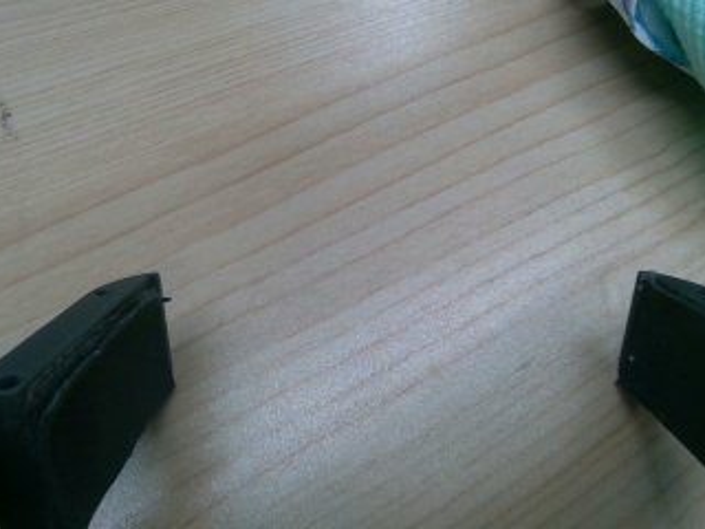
[request] Which is nearest the camera out of the spot at pixel (684, 20) and the spot at pixel (391, 435)?
[reply] The spot at pixel (391, 435).
[request] Which is nearest the camera out of the spot at pixel (673, 181) and the spot at pixel (146, 450)?
[reply] The spot at pixel (146, 450).
[request] Find the distance between the spot at pixel (673, 181) and the spot at pixel (391, 435). Give it in millimeters.
[reply] ~93 mm.
